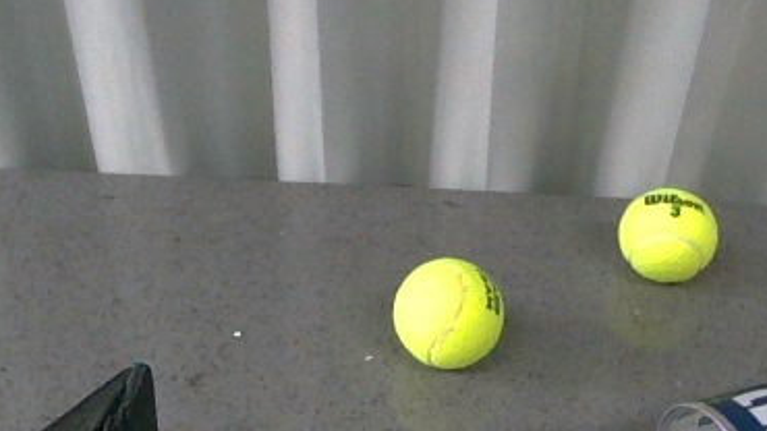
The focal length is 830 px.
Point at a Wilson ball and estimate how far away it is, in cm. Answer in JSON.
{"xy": [668, 224], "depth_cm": 58.1}
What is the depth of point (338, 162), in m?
0.713
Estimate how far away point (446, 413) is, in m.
0.480
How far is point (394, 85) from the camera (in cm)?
69.4
